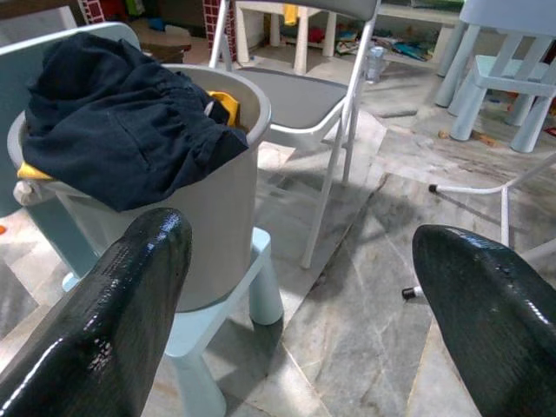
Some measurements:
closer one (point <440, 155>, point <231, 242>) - Point <231, 242>.
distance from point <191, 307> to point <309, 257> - 48.1 centimeters.
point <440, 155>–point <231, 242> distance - 124.4 centimeters.
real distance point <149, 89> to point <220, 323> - 40.7 centimeters.
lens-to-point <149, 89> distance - 41.6 centimeters.
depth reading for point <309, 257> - 100.7 centimeters.
